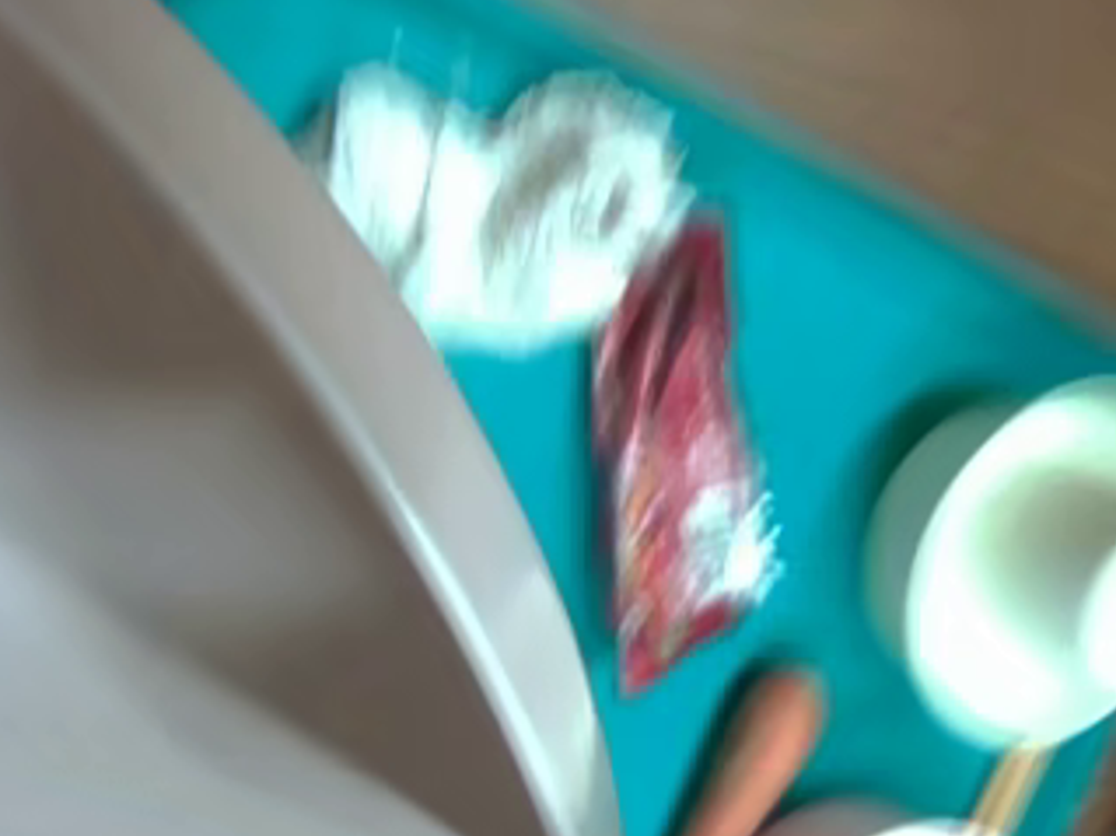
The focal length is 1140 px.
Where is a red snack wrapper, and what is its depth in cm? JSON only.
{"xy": [694, 536], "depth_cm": 35.0}
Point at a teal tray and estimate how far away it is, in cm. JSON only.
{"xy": [904, 323], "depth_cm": 37.5}
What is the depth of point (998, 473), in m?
0.346
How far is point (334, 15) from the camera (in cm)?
29.0
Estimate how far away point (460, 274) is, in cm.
29.2
